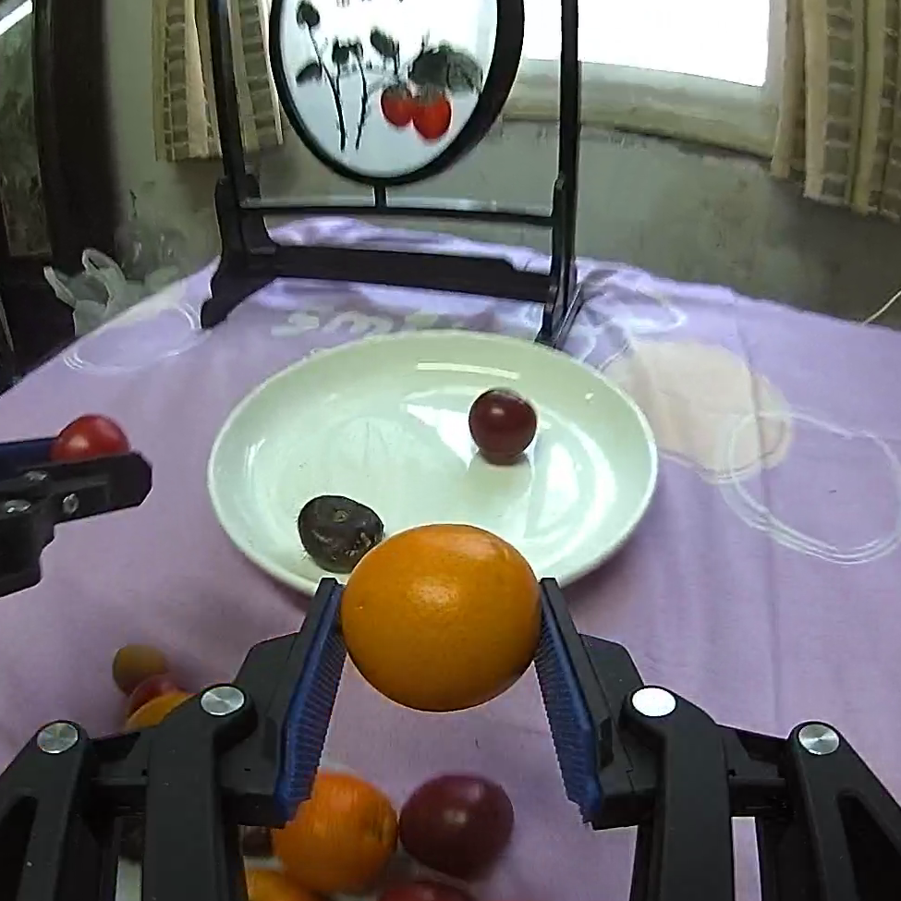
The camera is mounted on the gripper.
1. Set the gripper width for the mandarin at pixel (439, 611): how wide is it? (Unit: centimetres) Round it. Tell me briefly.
About 4 cm, judging by the image.
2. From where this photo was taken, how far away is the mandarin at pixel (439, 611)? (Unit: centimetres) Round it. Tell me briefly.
I'd estimate 10 cm.
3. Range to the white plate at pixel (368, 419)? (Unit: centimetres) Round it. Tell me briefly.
Depth: 38 cm.
